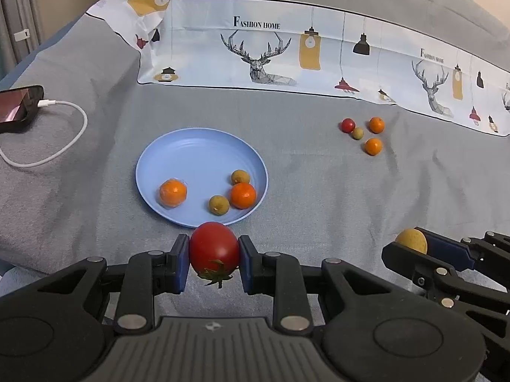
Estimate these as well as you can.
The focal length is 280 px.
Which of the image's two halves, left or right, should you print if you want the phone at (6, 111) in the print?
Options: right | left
left
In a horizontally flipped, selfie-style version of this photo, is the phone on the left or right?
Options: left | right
right
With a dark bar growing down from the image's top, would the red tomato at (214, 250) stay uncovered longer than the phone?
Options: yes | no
yes
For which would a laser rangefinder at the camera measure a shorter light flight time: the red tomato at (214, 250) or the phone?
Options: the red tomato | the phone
the red tomato
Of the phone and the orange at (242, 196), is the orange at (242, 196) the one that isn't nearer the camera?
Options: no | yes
yes
